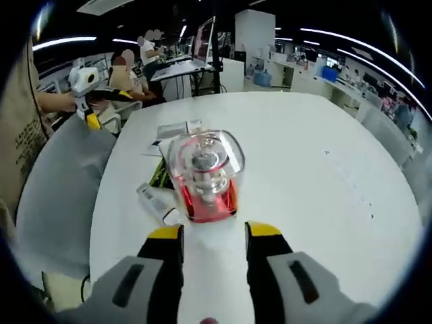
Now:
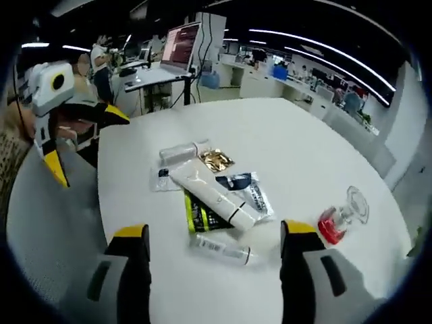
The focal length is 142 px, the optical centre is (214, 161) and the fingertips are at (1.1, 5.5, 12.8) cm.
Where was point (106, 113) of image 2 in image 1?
[120, 95]
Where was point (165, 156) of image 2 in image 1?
[159, 131]
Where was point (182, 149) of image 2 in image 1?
[177, 126]
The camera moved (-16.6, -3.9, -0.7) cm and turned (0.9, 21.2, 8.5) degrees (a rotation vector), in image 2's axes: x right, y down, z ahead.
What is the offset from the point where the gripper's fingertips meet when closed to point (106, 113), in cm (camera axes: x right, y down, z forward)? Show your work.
Match in image 1: (120, 95)
Lens distortion: too large to triangulate
Estimated depth ~ 16.5 cm
Right of the camera ~ -16.8 cm
Down from the camera ~ -7.5 cm
Offset = (right, down, depth) - fingertips = (-16.8, -7.5, 16.5) - (1.1, 5.5, 12.8) = (-17.9, -13.0, 3.7) cm
Would closing now pinch that exact spot? no
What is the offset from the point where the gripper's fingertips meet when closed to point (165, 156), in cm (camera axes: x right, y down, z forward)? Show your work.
Match in image 1: (159, 131)
Lens distortion: small
With the camera's turn undone = (159, 131) rotated by (-0.9, -21.2, -8.5) degrees = (80, 141)
Disparity in x = 80 - 165 = -85 px
Pixels from centre = 80 - 214 = -134 px
Depth = (focal length * move right - pixels from centre * move ahead) / disparity = (142 * (-16.6) - (-134) * (-0.7)) / (-85) = (-2357.2 - 93.8) / (-85) = -2451 / (-85) = 28.8 cm
Right of the camera ~ -10.5 cm
Down from the camera ~ -1.0 cm
Offset = (right, down, depth) - fingertips = (-10.5, -1.0, 28.8) - (1.1, 5.5, 12.8) = (-11.6, -6.5, 16.0) cm
Would closing now pinch that exact spot? no
